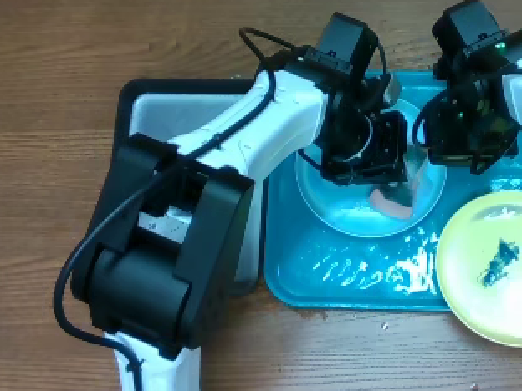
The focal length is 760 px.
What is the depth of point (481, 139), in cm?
79.6
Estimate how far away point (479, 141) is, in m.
0.800
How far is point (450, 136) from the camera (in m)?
0.829
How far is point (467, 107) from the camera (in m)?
0.785
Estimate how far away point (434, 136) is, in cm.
82.5
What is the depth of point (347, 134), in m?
0.785
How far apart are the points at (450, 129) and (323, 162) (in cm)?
14.8
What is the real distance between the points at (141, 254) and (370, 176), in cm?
37.0
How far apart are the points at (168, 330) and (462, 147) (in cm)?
41.8
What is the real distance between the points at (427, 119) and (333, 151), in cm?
11.3
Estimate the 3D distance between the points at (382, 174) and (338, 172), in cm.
4.8
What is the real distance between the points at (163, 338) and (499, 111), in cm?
35.1
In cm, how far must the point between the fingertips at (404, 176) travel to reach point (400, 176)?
2.5
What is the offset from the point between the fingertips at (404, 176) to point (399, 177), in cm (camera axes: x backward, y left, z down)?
3.1, 0.7, 0.1
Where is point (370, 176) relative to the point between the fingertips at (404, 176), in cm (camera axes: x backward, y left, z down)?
7.3, 4.1, -0.3
